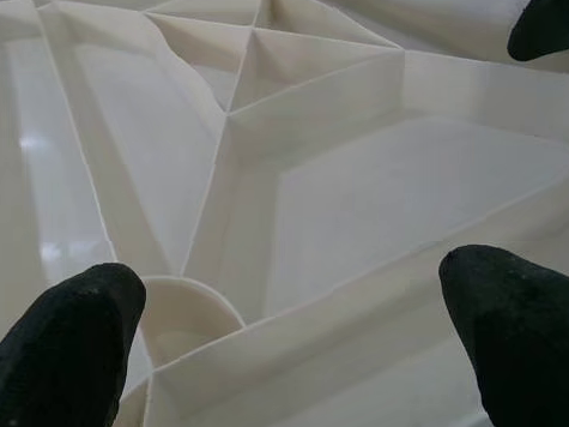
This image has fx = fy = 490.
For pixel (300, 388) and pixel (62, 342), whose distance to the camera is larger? pixel (300, 388)
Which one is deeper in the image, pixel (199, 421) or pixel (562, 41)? pixel (562, 41)
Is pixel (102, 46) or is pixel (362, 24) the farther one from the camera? pixel (102, 46)
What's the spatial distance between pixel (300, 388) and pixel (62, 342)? about 94 millimetres
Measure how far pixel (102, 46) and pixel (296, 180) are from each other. about 232 millimetres
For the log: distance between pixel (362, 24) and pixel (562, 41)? about 134 millimetres
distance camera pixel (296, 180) about 233 millimetres
